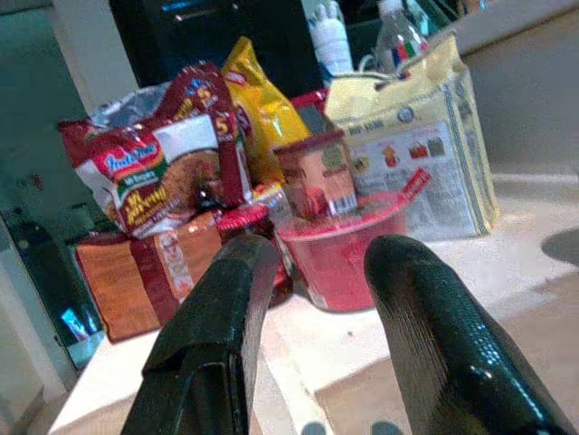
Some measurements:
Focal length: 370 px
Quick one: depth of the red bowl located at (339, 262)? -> 32.2 cm.
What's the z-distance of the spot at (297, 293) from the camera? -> 41.7 cm.
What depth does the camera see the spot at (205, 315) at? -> 6.5 cm.
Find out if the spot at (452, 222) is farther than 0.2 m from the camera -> Yes.
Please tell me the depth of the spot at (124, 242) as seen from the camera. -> 40.9 cm.
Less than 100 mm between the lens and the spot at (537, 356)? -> No.
